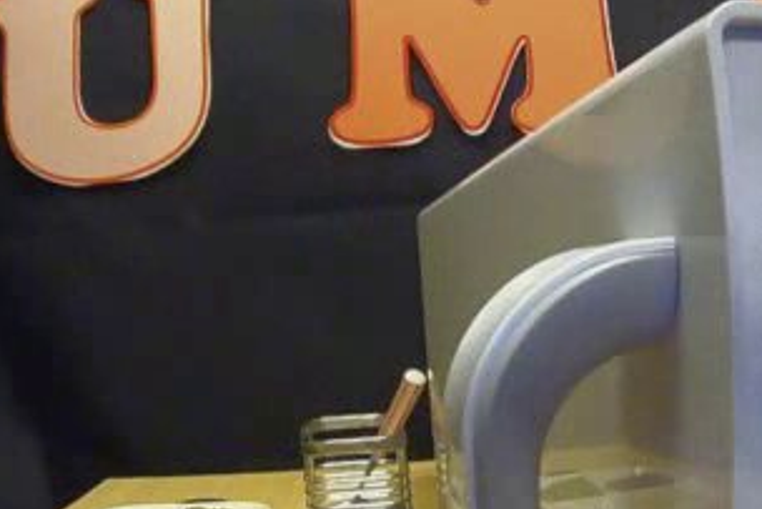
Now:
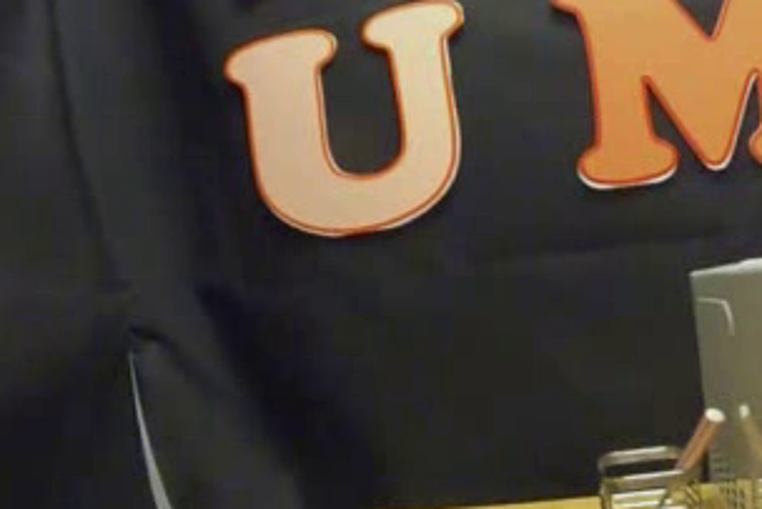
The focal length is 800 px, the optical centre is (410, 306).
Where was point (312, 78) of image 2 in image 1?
[71, 23]
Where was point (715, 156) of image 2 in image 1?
[473, 121]
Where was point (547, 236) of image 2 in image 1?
[292, 196]
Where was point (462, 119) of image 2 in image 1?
[216, 70]
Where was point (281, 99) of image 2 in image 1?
[39, 42]
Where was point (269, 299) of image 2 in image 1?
[12, 252]
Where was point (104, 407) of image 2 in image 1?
out of view
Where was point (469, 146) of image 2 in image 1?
[221, 98]
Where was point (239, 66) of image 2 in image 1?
[2, 8]
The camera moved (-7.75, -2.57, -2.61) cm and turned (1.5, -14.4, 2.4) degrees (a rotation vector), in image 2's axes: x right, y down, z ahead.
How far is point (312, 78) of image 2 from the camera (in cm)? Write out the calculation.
Same point in image 1: (71, 23)
Lens distortion: too large to triangulate
Depth by eye ≈ 98.5 cm
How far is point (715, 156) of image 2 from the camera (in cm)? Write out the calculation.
Same point in image 1: (473, 121)
Lens distortion: too large to triangulate
Depth by eye ≈ 87.7 cm
